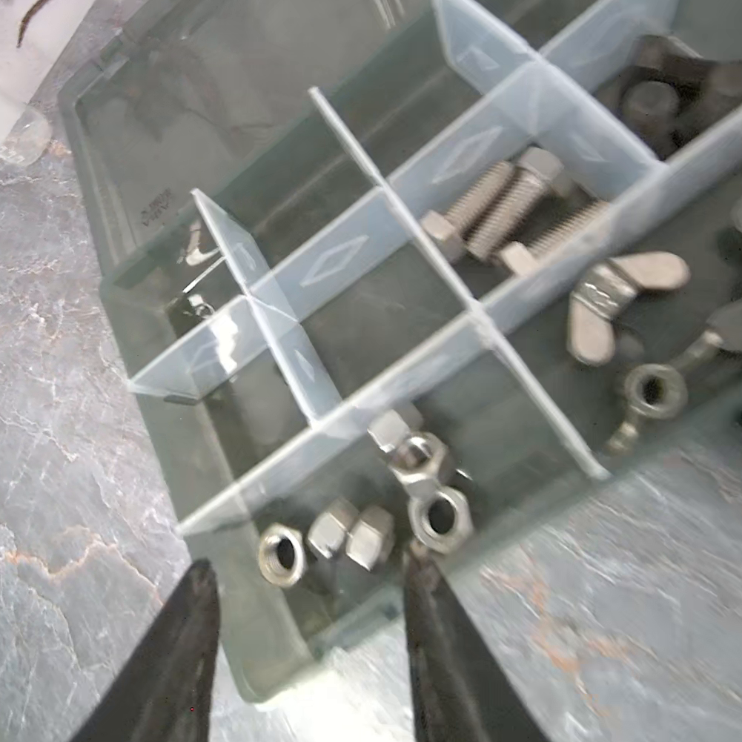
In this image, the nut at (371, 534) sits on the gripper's right.
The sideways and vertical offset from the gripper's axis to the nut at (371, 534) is 1 in to the right and 3 in down.
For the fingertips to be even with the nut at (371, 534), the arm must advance 3 in.
